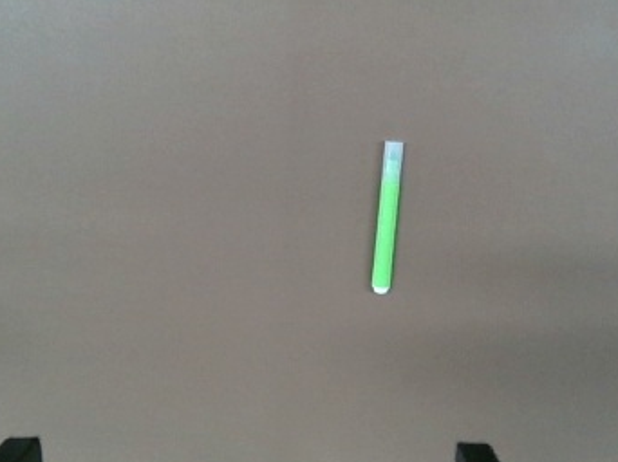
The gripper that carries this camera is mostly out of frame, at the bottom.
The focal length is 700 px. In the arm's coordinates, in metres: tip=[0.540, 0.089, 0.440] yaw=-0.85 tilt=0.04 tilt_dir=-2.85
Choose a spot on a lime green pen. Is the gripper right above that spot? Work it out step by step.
Lime green pen: pixel (393, 150)
Going straight down, the gripper lands at: (292, 196)
Offset right in the image ≈ 0.084 m
Offset up in the image ≈ 0.038 m
Image right, in the arm's axes = (cos(yaw), sin(yaw)) = (cos(-0.85), sin(-0.85)) = (0.660, -0.751)
Image up, in the arm's axes = (-sin(yaw), cos(yaw)) = (0.751, 0.660)
Move = offset right × image right + offset up × image up = 0.084 × (0.660, -0.751) + 0.038 × (0.751, 0.660) = (0.084, -0.038) m
Target = tip + move = (0.540, 0.089) + (0.084, -0.038) = (0.624, 0.051) m
Length of the move = √(0.084² + (-0.038)²) = 0.092 m
Lined up (within 0.02 m)? 0.092 ≥ 0.02, so no
